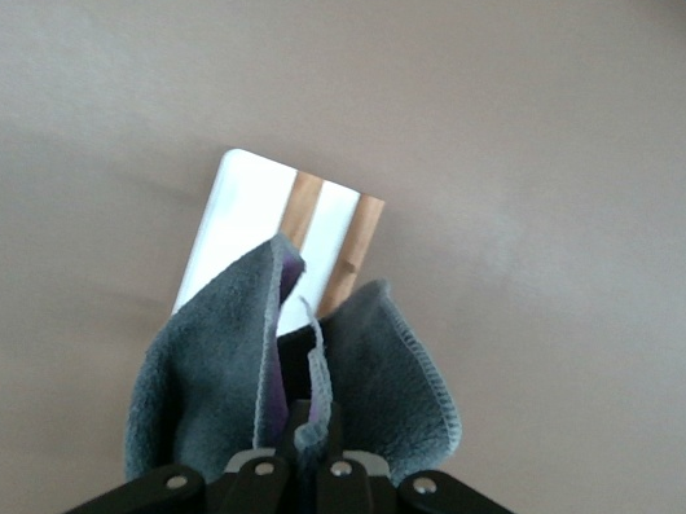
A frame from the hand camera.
Question: Depth ordering question: the spot at pixel x=9, y=65 in front of the spot at pixel x=137, y=510 relative to the camera?
Answer: No.

Question: What's the distance to the spot at pixel x=337, y=92 from the camera position? Use a full sentence.
Answer: The camera sees the spot at pixel x=337, y=92 at a depth of 36.3 cm.

Question: The spot at pixel x=369, y=4: how much farther than the spot at pixel x=211, y=382? Use a full sentence.
Answer: Along the viewing axis, the spot at pixel x=369, y=4 lies beyond the spot at pixel x=211, y=382 by 17.7 cm.

Question: Camera-to-spot at pixel x=337, y=109 range? Use a full sentence.
Answer: The estimated depth of the spot at pixel x=337, y=109 from the camera is 36.5 cm.

